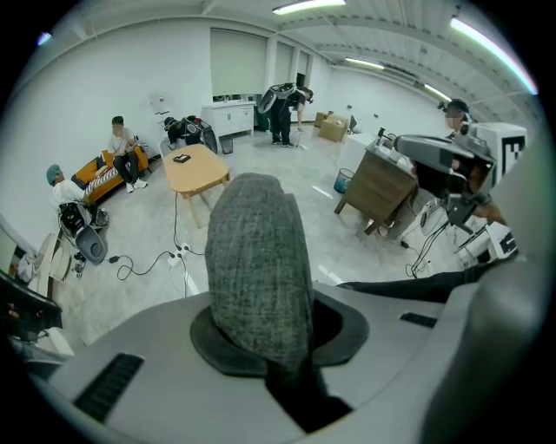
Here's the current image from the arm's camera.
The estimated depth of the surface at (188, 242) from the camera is 98 centimetres.
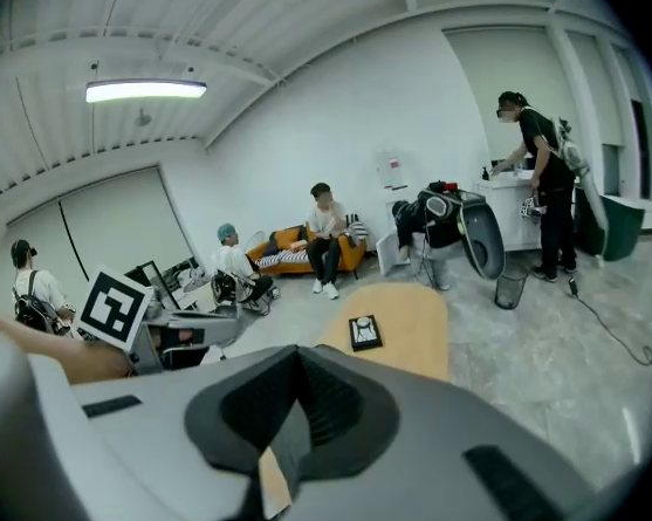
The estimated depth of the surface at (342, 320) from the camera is 78 centimetres.
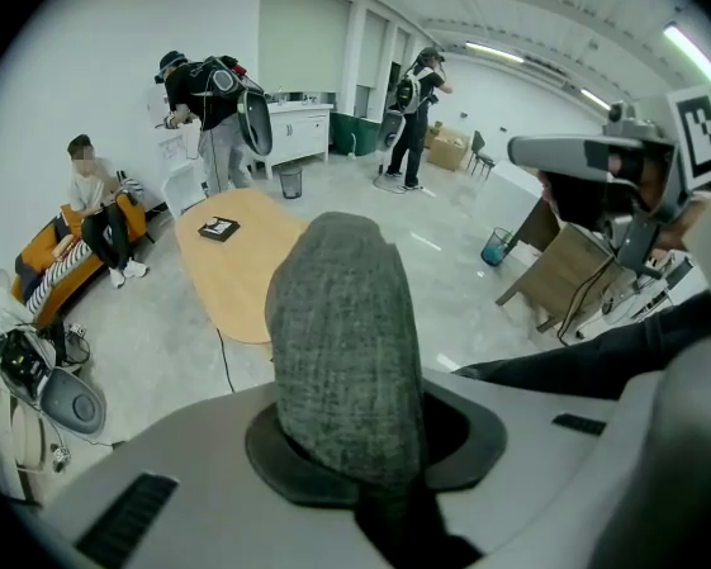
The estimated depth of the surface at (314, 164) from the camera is 226 centimetres.
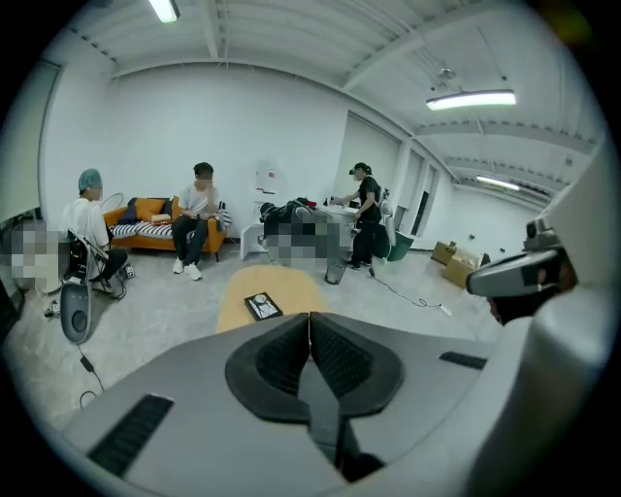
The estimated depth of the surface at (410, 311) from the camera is 132 centimetres.
